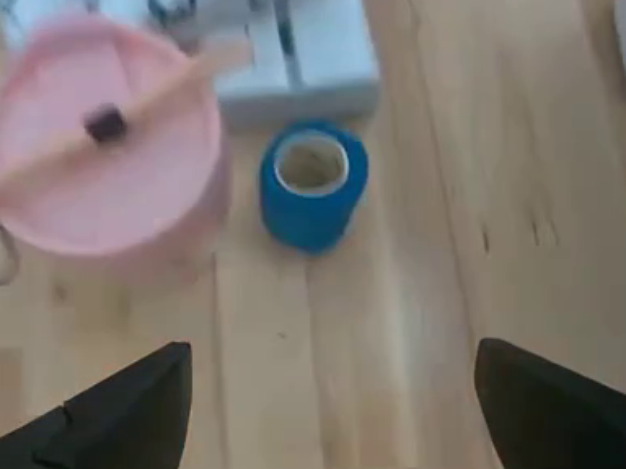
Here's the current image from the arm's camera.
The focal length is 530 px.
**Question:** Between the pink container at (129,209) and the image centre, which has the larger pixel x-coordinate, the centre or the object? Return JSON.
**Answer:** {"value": "the centre"}

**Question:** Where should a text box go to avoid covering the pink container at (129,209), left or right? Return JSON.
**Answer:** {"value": "right"}

